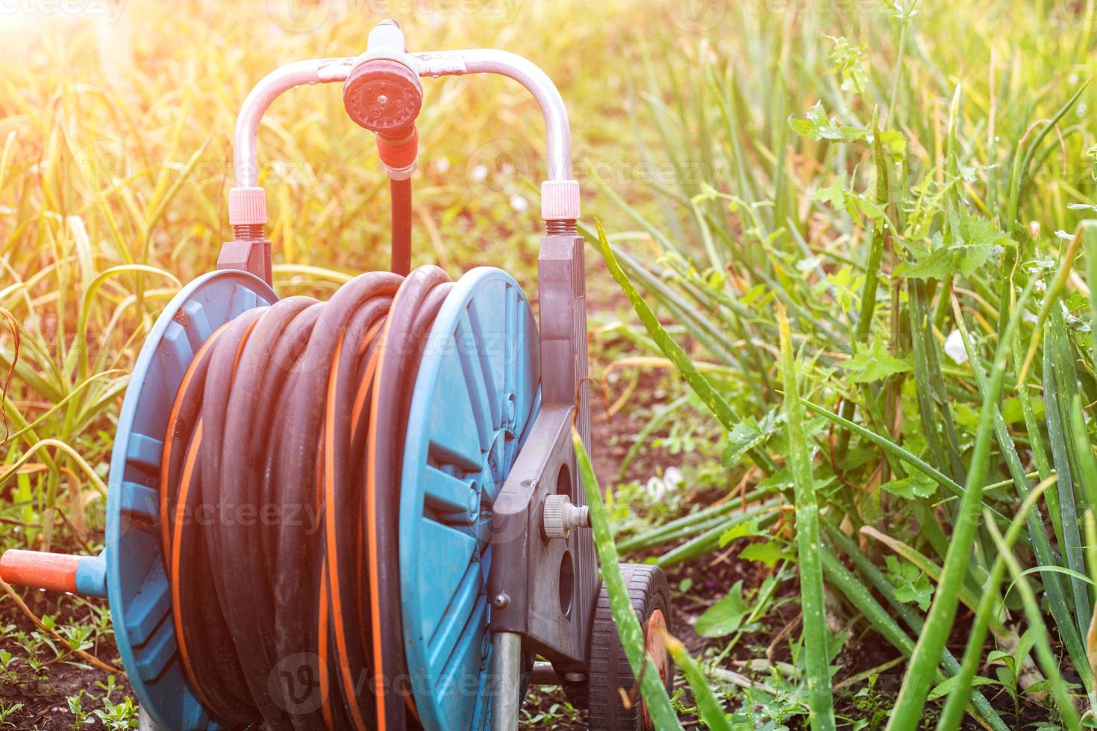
Which one's further back, the point at x=410, y=511 or the metal handle bar at x=424, y=68?
metal handle bar at x=424, y=68

Can you tell how far the point at x=234, y=504 is from the camera (metres)? Just the number.
1.26

depth of the point at x=360, y=400
I need it in metres. Just the number.
1.29

I want to know how far the metal handle bar at x=424, y=68 is from the point at x=360, y=400. I need it in metres. Just the number.
0.40

what depth is the point at x=160, y=405 at
I need it in metres. Just the number.
1.33

What distance separates the point at x=160, y=405 from the point at x=410, y=511 (metres)? Just the number.
0.28

